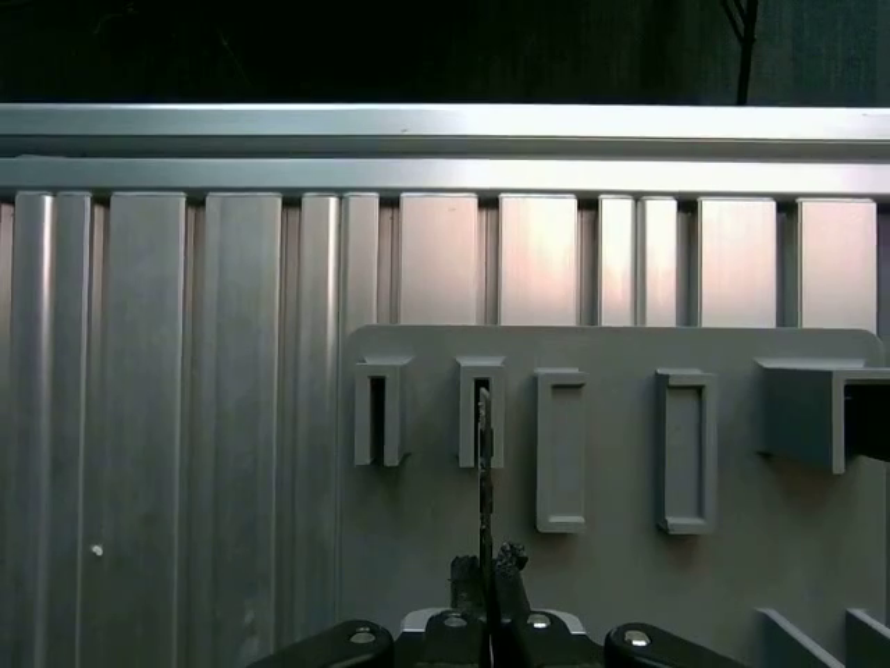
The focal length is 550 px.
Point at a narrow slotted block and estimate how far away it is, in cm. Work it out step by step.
Location: (561, 393)
Endpoints: (561, 369), (561, 532)
Size in the image = 532 - 369 = 163 px
Actual size ≈ 5.9 cm
Depth = focal length * actual size / size in the image = 550 * 5.9 / 163 = 19.9 cm
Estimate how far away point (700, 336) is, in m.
0.211
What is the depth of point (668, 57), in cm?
103.2
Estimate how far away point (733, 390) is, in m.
0.211
